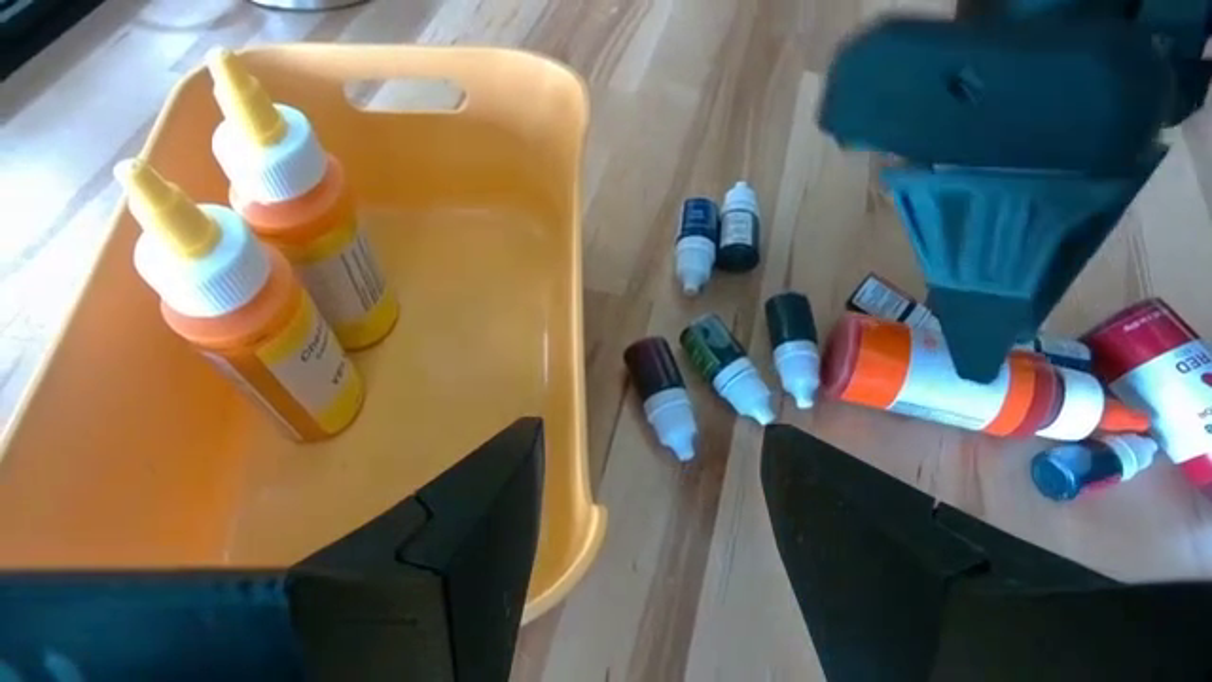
### A person stands in front of the camera, facing it. Which of their hands, left or right, is nearer to the orange bottle at (x=237, y=305)?
right

### Going by the picture, should the orange bottle at (x=237, y=305) be shifted left or right to make it less off-centre?
right

